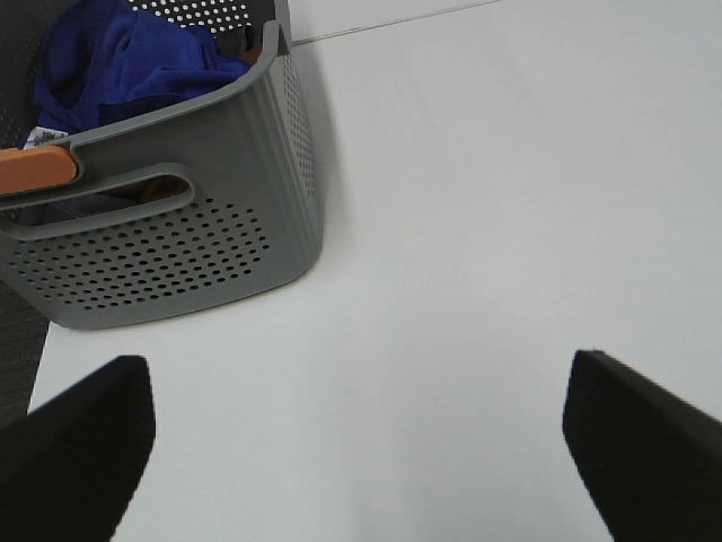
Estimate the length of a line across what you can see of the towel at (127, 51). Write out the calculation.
Real size ≈ 17.4 cm
Opposite edges: (35, 79), (206, 29)
Size in pixels = √((206 - 35)² + (79 - 29)²) = 178 px
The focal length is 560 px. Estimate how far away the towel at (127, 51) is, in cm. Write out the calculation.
Depth = focal length · real size / size in pixels = 560 · 17.4 / 178 = 54.7 cm
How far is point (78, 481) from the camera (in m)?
0.091
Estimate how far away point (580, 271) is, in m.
0.423
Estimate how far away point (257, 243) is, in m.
0.402
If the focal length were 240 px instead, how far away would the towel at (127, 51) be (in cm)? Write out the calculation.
Depth = focal length · real size / size in pixels = 240 · 17.4 / 178 = 23.5 cm
